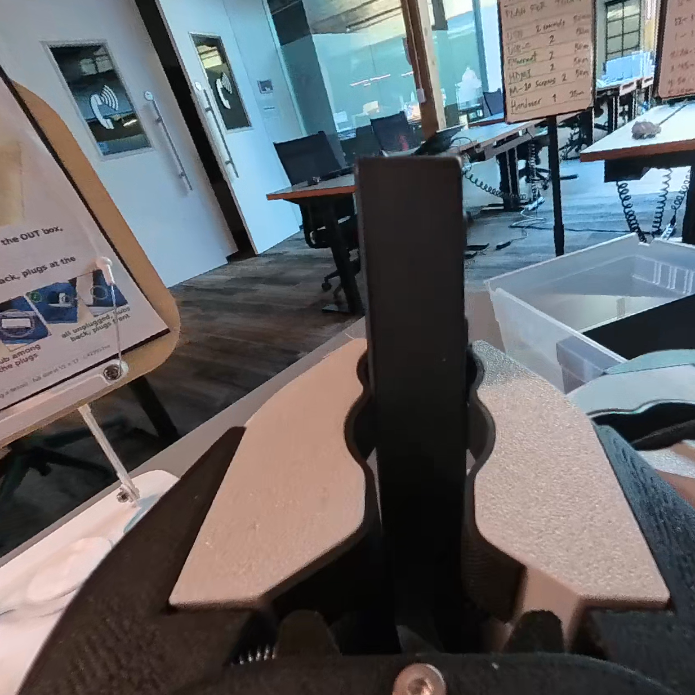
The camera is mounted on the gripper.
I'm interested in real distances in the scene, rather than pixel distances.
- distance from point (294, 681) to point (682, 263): 57.4 cm
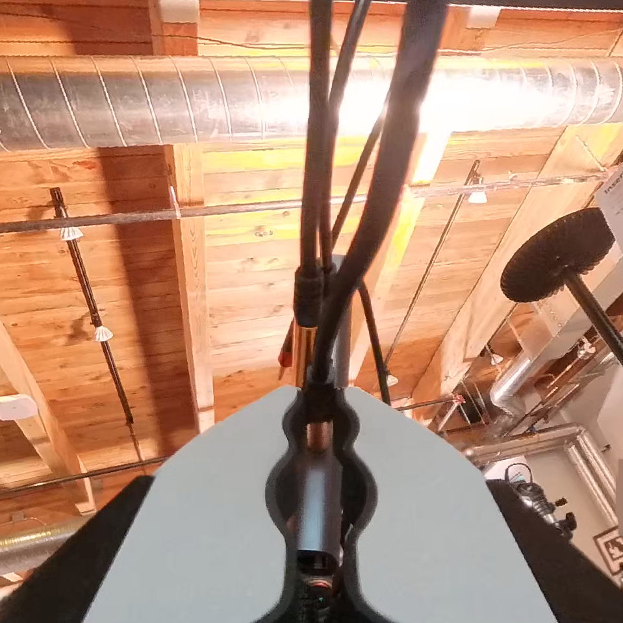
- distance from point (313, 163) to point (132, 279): 353.7 cm
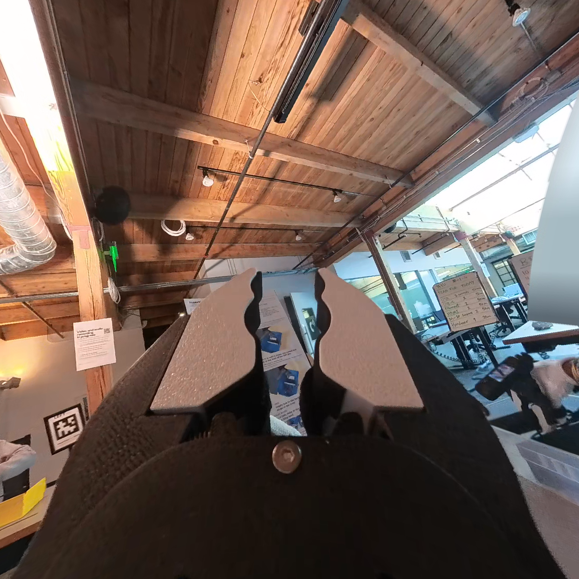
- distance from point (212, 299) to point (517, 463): 72.2 cm
